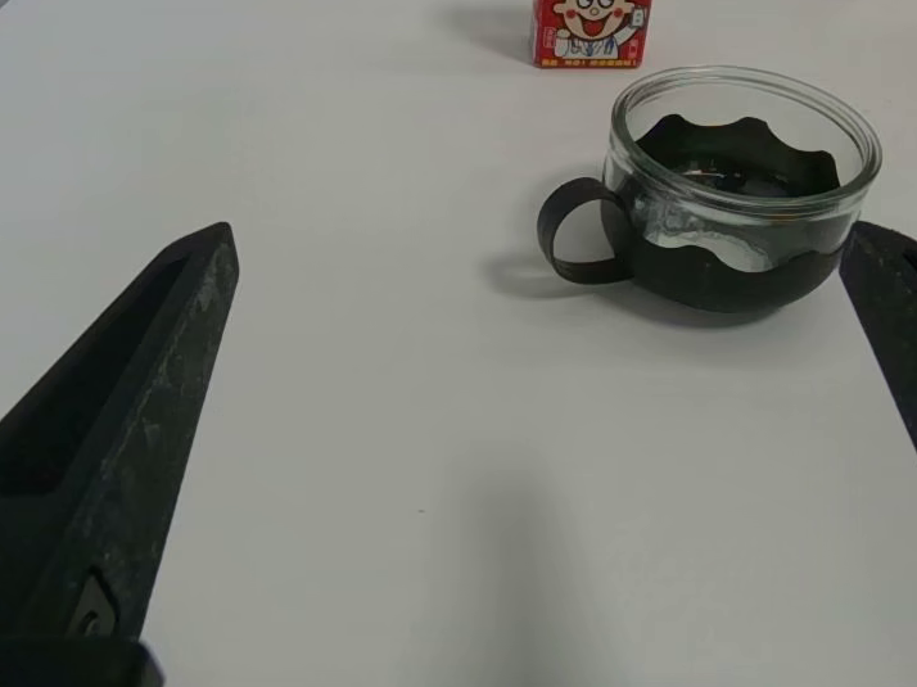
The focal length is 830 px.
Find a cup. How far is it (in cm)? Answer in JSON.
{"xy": [741, 167], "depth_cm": 27.7}
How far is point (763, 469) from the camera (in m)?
0.208
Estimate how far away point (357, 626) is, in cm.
17.8
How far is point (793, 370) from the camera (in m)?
0.233
